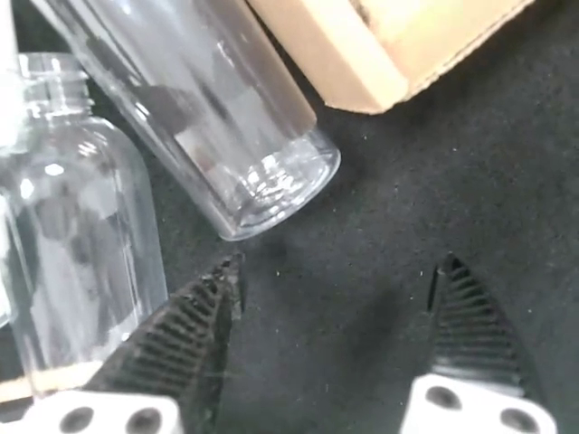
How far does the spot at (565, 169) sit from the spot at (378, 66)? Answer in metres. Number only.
0.108
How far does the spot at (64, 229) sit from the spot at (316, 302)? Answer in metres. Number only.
0.087
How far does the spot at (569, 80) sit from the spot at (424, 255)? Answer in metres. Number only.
0.076
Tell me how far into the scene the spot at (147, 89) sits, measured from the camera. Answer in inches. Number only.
3.7
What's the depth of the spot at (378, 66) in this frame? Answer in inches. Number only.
3.1
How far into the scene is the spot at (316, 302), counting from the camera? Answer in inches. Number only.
6.0
